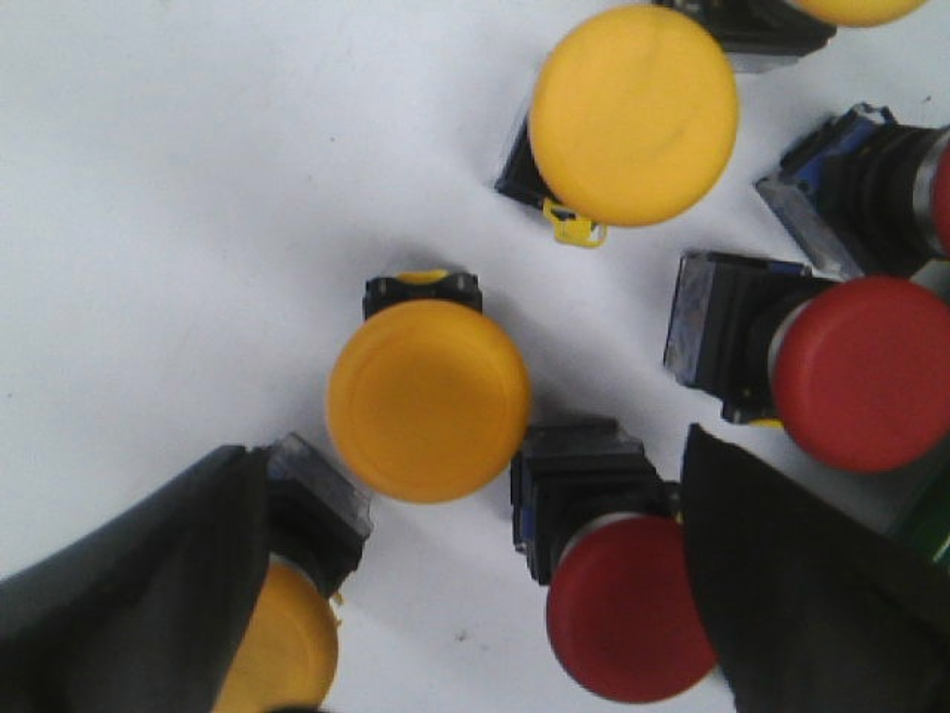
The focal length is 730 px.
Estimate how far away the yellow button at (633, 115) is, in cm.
13.1
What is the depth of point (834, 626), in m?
0.08
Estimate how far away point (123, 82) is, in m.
0.19
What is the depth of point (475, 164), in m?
0.20
